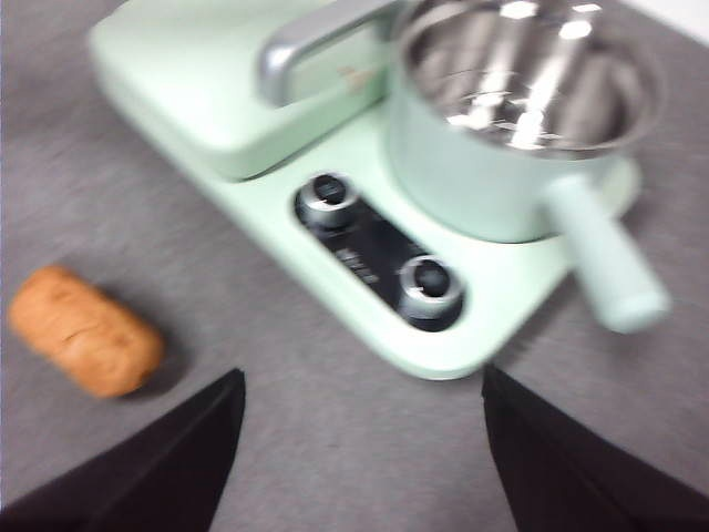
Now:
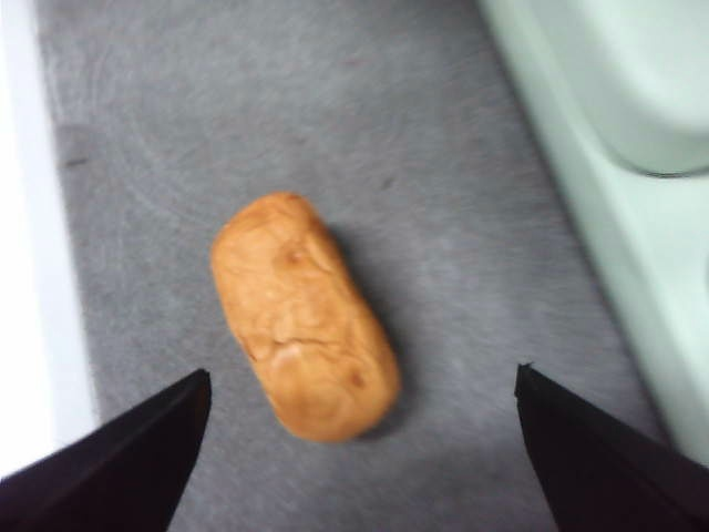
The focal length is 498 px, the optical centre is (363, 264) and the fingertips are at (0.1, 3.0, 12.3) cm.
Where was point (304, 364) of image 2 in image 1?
[83, 344]
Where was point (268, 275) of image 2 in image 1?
[44, 309]
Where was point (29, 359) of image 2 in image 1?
out of view
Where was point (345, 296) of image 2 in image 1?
[95, 301]
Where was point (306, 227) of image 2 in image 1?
[59, 278]
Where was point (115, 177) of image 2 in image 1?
out of view
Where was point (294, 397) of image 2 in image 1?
[84, 365]
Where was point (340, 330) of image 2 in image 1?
[99, 318]
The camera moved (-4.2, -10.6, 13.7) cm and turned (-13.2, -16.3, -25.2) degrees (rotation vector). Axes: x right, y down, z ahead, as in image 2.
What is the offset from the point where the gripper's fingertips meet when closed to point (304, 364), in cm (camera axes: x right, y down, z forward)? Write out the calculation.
Match in image 1: (83, 344)
Lens distortion: small
Corrected for the turn = (83, 344) rotated by (13.2, 16.3, 25.2) degrees = (259, 143)
Disparity in y = 143 - 364 = -221 px
Pixels from centre = 143 - 264 = -121 px
Depth = (focal length * move down - pixels from centre * move ahead) / disparity = (498 * (-10.6) - (-121) * 13.7) / (-221) = (-5278.8 - (-1657.7)) / (-221) = -3621.1 / (-221) = 16.4 cm
Right of the camera = (x - centre x) * depth / focal length = (304 - 363) * 16.4 / 498 = -1.9 cm
Down from the camera = (y - centre y) * depth / focal length = (364 - 264) * 16.4 / 498 = 3.3 cm
Offset = (right, down, depth) - fingertips = (-1.9, 3.3, 16.4) - (0.1, 3.0, 12.3) = (-2.0, 0.3, 4.1) cm
Would the fingertips close on that exact spot? no
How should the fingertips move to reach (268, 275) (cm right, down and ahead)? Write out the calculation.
Match in image 1: (44, 309)
Lens distortion: small
Corrected for the turn = (44, 309) rotated by (13.2, 16.3, 25.2) degrees = (240, 99)
Disparity in y = 99 - 275 = -176 px
Pixels from centre = 99 - 264 = -165 px
Depth = (focal length * move down - pixels from centre * move ahead) / disparity = (498 * (-10.6) - (-165) * 13.7) / (-176) = (-5278.8 - (-2260.5)) / (-176) = -3018.3 / (-176) = 17.1 cm
Right of the camera = (x - centre x) * depth / focal length = (268 - 363) * 17.1 / 498 = -3.3 cm
Down from the camera = (y - centre y) * depth / focal length = (275 - 264) * 17.1 / 498 = 0.4 cm
Offset = (right, down, depth) - fingertips = (-3.3, 0.4, 17.1) - (0.1, 3.0, 12.3) = (-3.4, -2.6, 4.8) cm
Would the fingertips close on that exact spot? no
